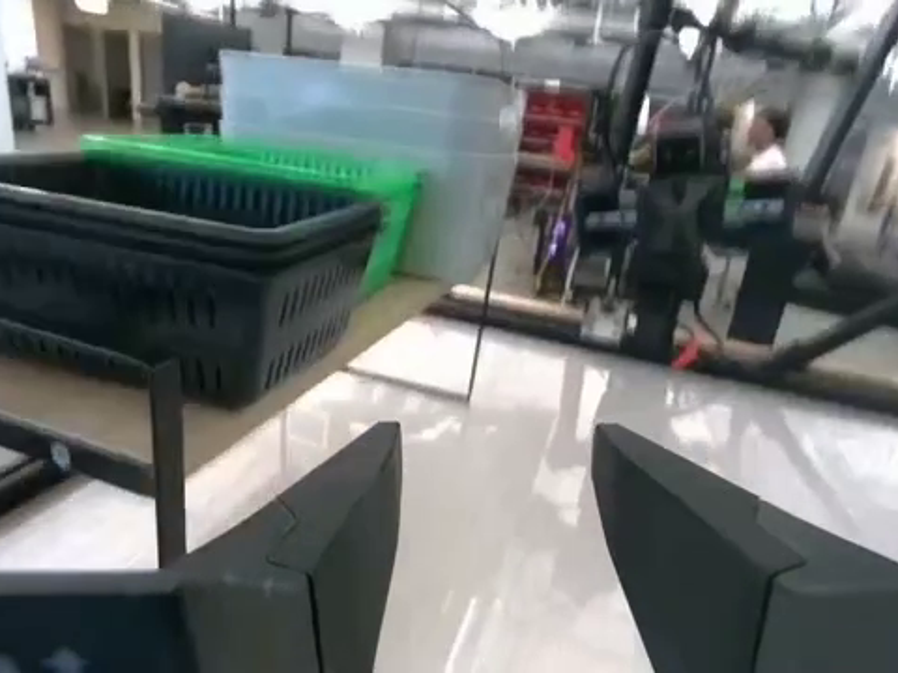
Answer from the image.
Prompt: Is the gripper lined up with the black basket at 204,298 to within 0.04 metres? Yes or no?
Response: No

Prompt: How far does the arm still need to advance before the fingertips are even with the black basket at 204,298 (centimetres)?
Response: About 9.5 centimetres along the axis.

